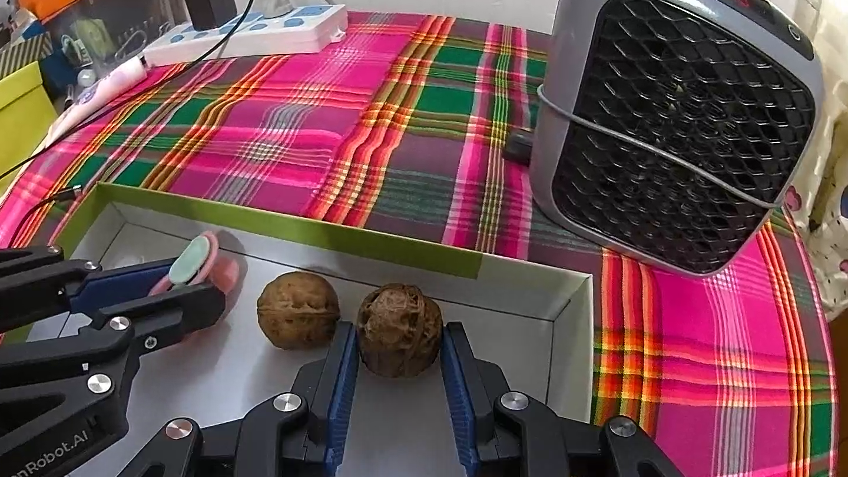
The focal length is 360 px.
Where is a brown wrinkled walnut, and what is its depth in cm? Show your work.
Pixel: (399, 324)
Edges: (399, 284), (399, 377)
Span in pixels = 377 - 284 = 93 px
Actual span: about 3.0 cm
Depth = focal length * actual span / span in pixels = 360 * 3.0 / 93 = 11.6 cm
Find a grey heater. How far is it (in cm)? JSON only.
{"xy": [681, 92], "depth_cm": 8.2}
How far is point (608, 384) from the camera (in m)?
0.115
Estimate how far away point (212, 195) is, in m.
0.185
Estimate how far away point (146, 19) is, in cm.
37.9
